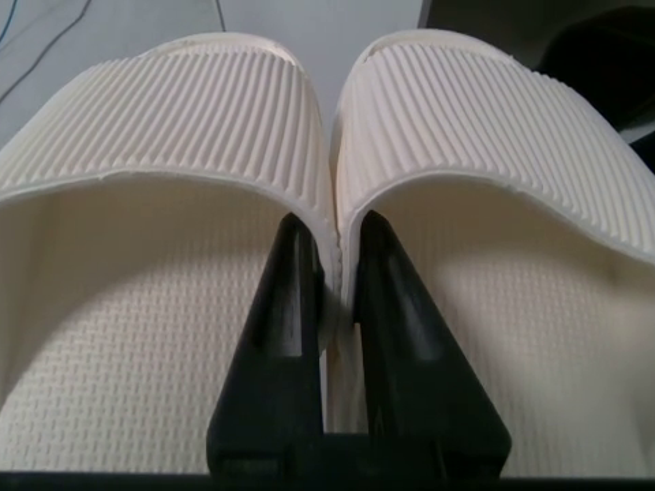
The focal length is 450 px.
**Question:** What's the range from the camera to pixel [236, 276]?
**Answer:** 15.8 cm

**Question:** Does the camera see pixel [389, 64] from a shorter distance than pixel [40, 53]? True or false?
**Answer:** true

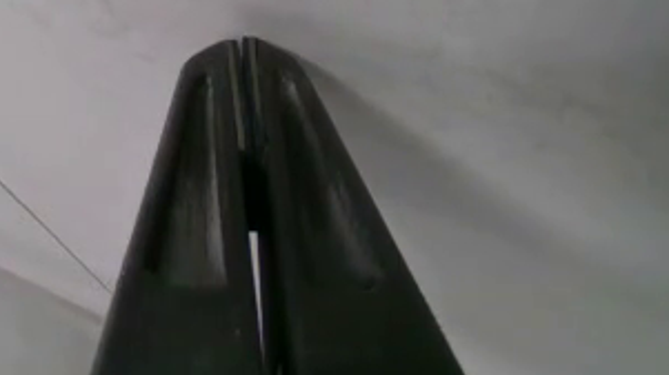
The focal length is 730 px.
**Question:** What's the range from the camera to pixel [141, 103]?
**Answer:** 20.5 cm

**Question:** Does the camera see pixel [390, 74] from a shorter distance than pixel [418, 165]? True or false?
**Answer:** true

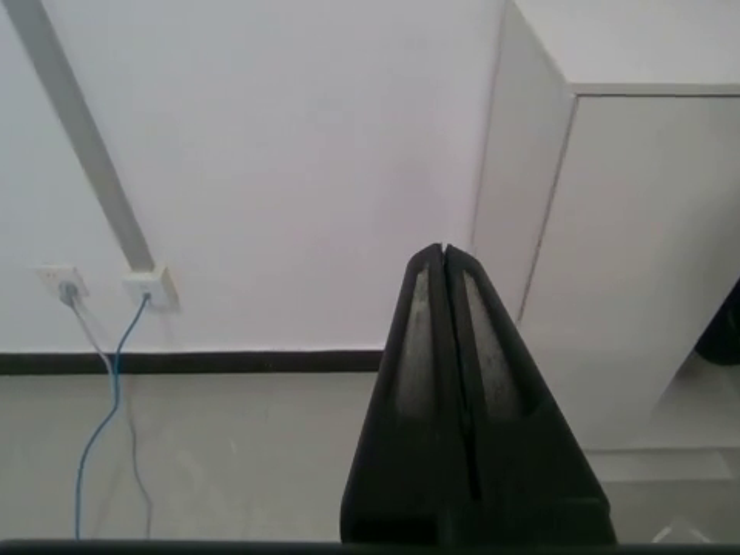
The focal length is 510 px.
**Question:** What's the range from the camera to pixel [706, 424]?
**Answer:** 95.6 cm

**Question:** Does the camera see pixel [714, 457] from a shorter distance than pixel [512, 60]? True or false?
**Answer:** false

